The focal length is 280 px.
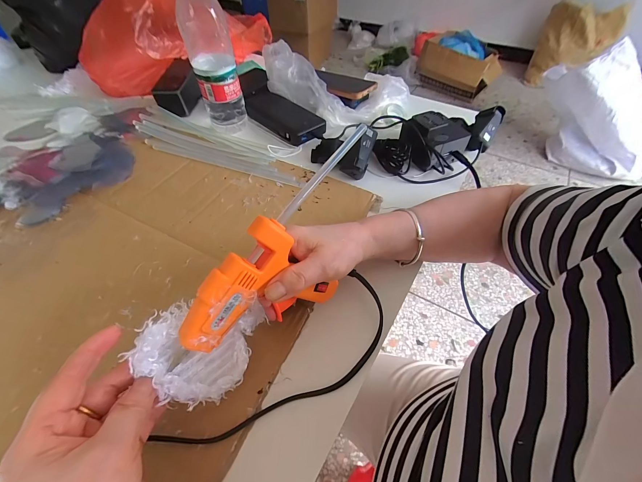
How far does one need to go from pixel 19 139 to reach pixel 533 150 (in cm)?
234.9

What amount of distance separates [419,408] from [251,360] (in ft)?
0.668

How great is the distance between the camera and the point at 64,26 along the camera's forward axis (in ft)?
1.911

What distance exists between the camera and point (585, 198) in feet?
0.761

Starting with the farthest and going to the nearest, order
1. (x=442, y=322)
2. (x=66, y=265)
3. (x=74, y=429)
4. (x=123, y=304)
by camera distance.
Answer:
(x=442, y=322) > (x=66, y=265) > (x=123, y=304) > (x=74, y=429)

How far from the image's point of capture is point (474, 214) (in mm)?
295

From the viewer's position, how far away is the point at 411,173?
41.7 centimetres

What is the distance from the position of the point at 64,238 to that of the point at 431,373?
1.768ft

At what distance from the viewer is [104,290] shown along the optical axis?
299 millimetres

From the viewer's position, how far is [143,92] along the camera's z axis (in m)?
0.579

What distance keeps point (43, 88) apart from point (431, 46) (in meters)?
2.509

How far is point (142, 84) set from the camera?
22.53 inches

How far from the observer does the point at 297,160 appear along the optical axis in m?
0.436

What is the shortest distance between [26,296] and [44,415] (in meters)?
0.217

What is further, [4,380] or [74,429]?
[4,380]

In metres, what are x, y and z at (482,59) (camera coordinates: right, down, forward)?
(1.276, -1.436, 2.193)

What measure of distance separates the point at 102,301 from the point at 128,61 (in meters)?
0.515

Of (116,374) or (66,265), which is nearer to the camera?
(116,374)

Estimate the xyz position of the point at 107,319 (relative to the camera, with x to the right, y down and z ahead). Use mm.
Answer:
(-217, 79, 281)

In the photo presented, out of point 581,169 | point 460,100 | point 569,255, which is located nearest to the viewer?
point 569,255

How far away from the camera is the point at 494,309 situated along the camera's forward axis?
1124 millimetres

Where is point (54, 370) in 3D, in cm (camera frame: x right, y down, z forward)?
(-24.4, 11.9, 25.4)
